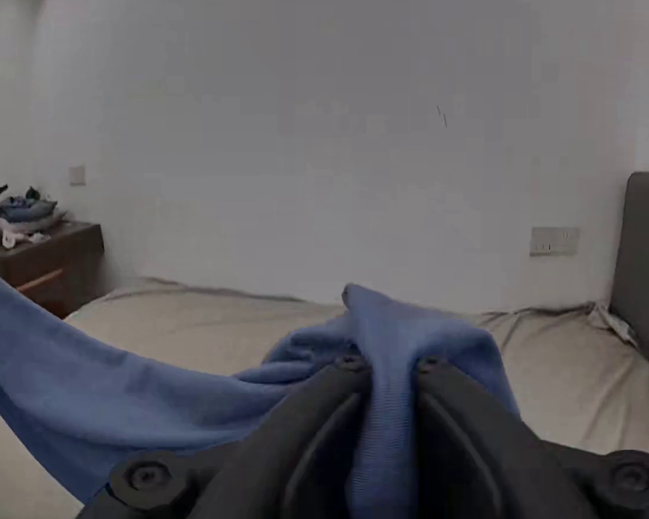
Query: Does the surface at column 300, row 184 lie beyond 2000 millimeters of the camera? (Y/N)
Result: N
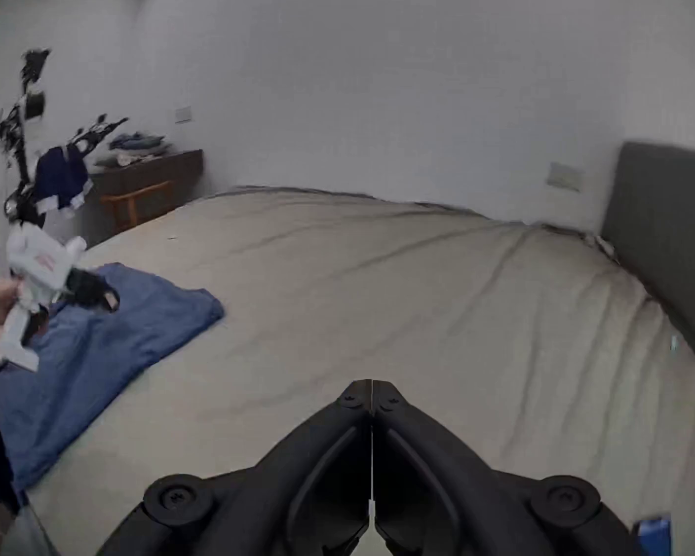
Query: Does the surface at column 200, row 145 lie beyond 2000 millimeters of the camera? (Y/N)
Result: N
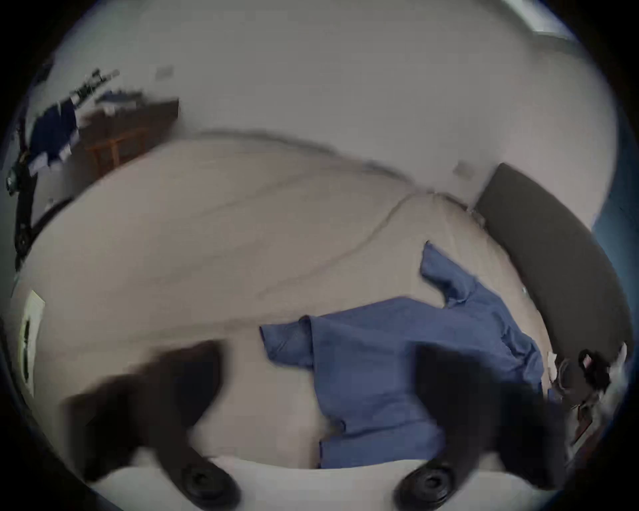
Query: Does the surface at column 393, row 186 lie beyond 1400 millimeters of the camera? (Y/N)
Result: N
